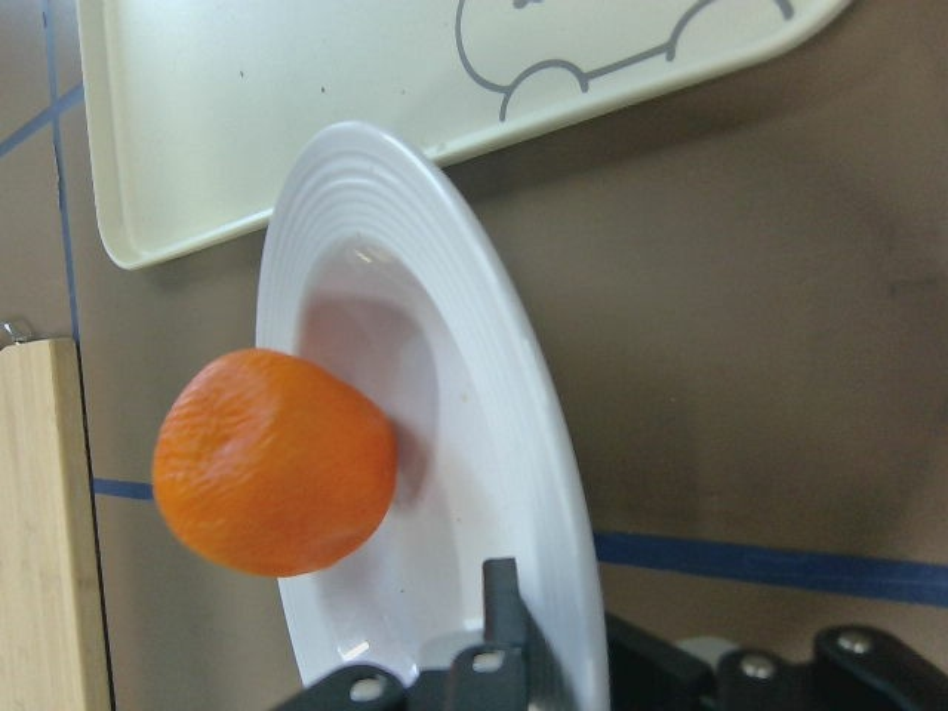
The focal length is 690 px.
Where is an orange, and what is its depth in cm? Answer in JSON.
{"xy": [274, 462], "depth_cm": 22.3}
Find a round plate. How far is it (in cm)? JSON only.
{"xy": [387, 288], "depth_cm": 22.3}
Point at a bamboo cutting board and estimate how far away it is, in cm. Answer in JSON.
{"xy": [54, 667], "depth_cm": 47.1}
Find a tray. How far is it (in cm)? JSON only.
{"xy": [209, 95], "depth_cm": 31.6}
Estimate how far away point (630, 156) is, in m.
0.193
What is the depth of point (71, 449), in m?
0.435
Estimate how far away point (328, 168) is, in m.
0.201
